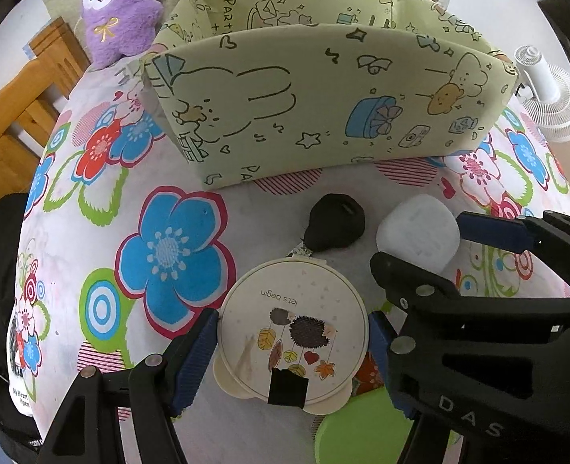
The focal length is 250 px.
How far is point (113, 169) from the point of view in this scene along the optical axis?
162 millimetres

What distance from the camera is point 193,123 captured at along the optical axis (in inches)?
3.61

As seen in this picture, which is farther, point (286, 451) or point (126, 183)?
point (126, 183)

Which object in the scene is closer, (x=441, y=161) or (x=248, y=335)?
(x=248, y=335)

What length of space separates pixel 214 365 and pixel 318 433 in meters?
0.065

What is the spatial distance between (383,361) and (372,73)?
116mm

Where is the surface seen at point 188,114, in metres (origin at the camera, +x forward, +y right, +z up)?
(0.087, -0.039, 0.048)

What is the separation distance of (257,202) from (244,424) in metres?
0.130

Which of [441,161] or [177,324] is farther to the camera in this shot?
[441,161]

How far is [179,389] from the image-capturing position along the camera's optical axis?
0.202 ft

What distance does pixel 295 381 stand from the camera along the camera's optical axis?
0.098 meters

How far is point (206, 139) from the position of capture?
103 millimetres

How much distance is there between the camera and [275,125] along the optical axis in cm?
10.4

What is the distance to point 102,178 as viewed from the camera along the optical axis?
0.525ft

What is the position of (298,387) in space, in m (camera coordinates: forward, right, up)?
(0.097, 0.006, -0.071)

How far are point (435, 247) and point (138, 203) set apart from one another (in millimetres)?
189

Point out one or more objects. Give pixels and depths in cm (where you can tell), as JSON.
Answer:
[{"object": "wooden chair", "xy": [2, 162]}, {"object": "purple plush toy", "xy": [119, 12]}, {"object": "floral tablecloth", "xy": [169, 248], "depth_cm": 13.7}, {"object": "white fan", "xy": [548, 96]}]

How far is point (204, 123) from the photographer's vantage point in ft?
0.307
